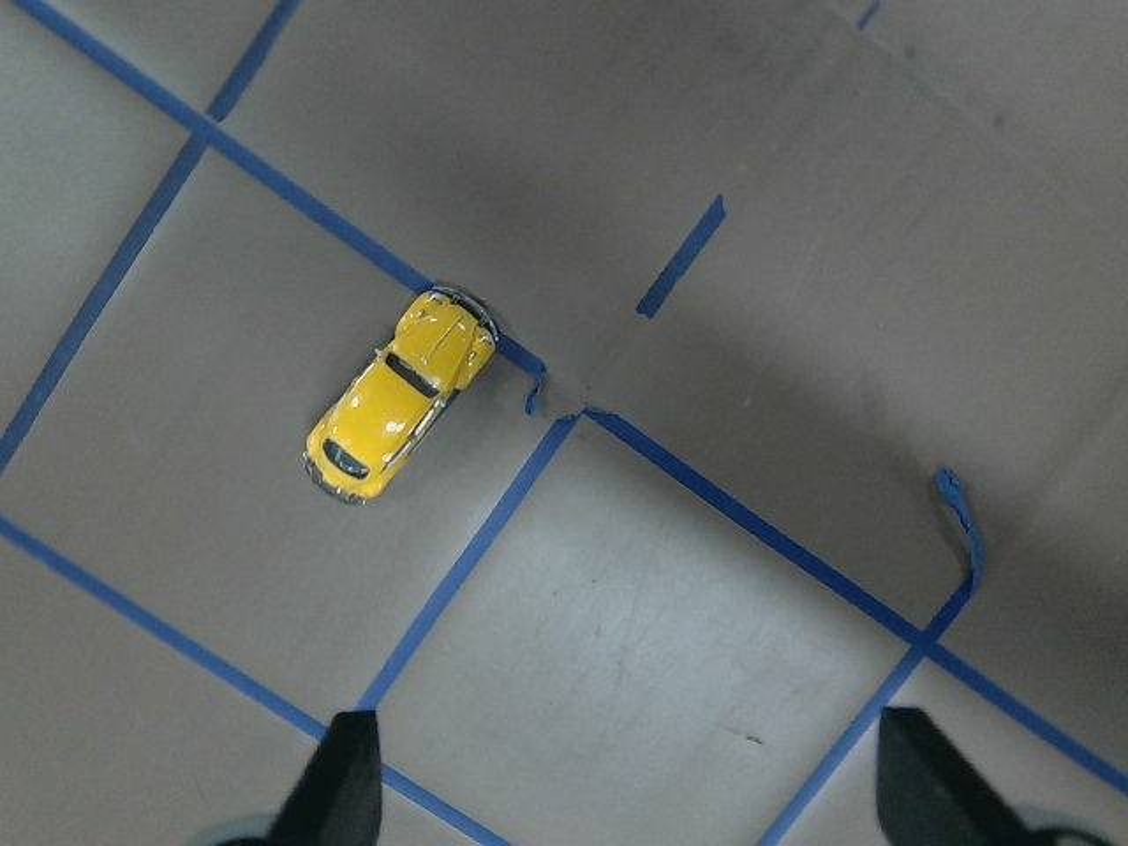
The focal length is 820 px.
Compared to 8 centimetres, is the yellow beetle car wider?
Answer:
no
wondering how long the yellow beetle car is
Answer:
Probably 13 centimetres.
